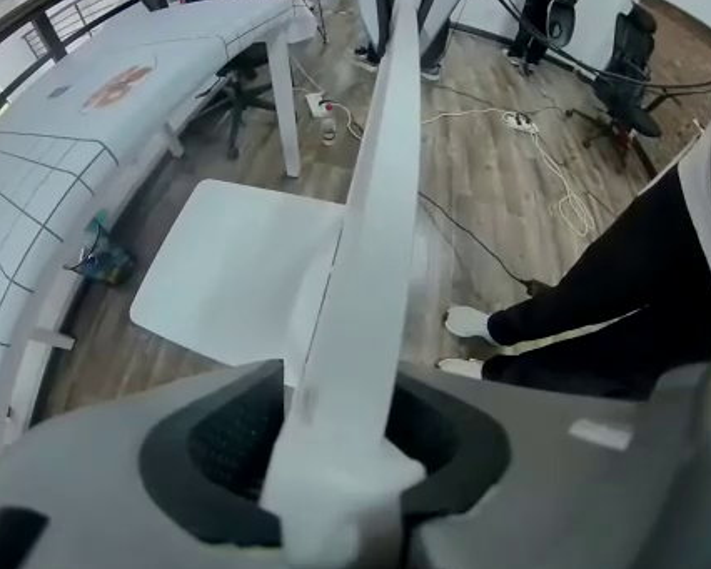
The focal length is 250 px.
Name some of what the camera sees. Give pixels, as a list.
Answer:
- white chair (256, 269)

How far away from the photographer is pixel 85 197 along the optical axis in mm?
177

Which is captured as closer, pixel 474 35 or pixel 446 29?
pixel 446 29

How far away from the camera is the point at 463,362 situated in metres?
0.853

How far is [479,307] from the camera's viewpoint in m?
0.995

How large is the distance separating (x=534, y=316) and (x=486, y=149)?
1119 millimetres

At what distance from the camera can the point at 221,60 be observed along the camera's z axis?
30.0 cm

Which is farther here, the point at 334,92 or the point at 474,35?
the point at 474,35

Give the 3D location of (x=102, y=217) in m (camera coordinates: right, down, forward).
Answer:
(-1.171, -0.270, 0.793)

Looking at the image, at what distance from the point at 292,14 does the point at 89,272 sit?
3.889 ft

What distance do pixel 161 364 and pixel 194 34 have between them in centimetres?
102.7

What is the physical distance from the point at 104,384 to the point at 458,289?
1.462 metres

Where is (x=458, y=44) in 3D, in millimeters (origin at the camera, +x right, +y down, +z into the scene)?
(1199, -2406, 1871)

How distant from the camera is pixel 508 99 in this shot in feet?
5.126

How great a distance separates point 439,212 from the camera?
1.115m

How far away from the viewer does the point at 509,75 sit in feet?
5.719

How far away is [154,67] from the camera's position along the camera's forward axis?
0.754 ft

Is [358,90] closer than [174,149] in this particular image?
No
